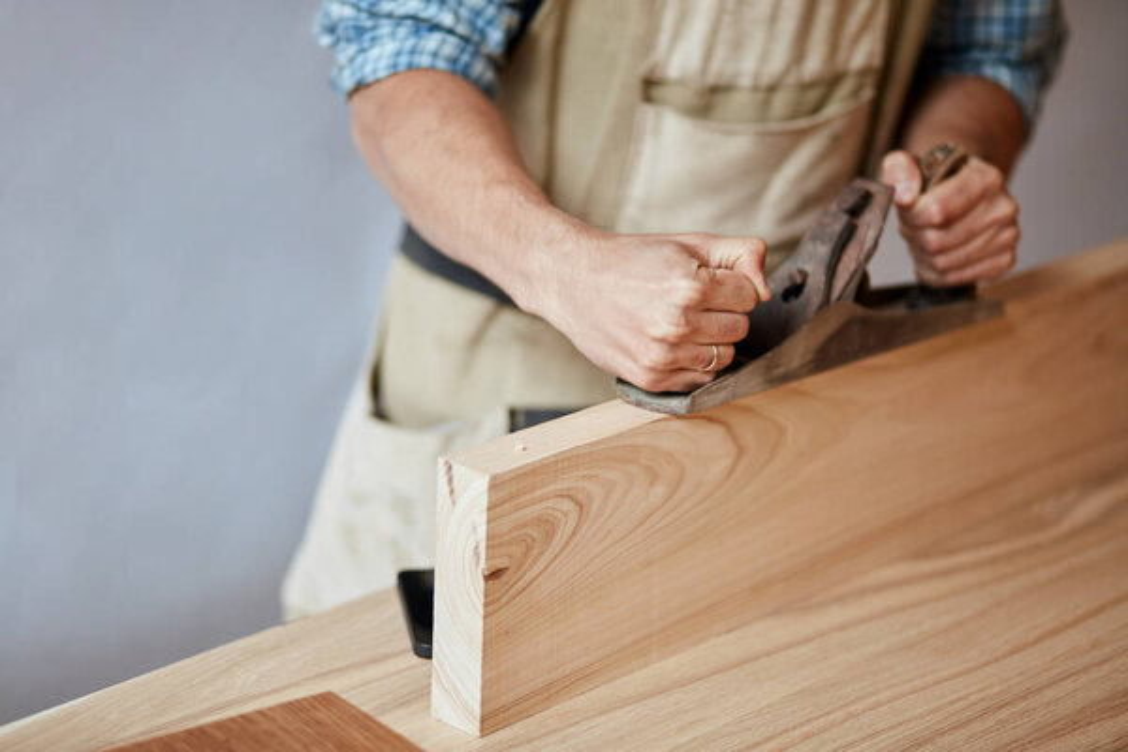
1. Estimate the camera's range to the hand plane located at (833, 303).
101 centimetres
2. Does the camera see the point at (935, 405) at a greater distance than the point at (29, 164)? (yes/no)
no
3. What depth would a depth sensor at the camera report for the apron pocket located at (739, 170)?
126 centimetres
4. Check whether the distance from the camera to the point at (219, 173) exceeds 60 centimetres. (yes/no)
yes
